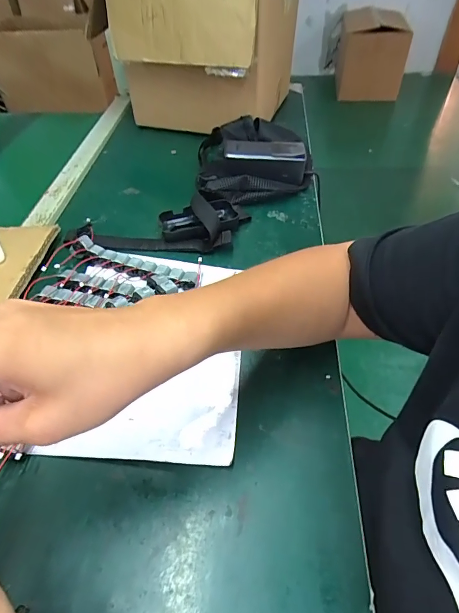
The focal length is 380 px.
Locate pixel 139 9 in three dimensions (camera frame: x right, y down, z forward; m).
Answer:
(-0.141, -0.464, 0.589)

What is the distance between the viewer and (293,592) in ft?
0.880

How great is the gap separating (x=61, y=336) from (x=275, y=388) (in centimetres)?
24.0

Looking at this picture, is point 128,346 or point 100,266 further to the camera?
point 100,266

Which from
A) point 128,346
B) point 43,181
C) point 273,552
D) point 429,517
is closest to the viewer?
point 128,346

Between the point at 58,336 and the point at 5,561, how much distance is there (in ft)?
0.694

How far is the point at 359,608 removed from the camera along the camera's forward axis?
10.45 inches

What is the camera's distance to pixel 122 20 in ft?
1.990

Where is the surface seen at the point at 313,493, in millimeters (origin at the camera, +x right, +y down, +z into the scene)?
(69, 155, 312)

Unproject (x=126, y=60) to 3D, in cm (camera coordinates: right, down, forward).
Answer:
(-18.0, -42.8, 65.7)

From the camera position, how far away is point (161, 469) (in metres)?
0.324

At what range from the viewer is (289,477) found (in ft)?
1.053

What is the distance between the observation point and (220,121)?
0.782 m

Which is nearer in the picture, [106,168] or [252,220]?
[252,220]

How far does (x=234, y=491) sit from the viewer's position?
1.032 feet

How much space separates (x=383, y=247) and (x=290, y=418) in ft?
0.591

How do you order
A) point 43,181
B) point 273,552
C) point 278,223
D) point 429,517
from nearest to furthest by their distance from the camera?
point 429,517 < point 273,552 < point 278,223 < point 43,181

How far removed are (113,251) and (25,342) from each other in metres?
0.336

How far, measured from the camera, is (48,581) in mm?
274

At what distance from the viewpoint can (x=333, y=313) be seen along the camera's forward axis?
355 mm

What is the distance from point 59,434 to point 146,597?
161 mm

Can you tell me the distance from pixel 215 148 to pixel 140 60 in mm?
186
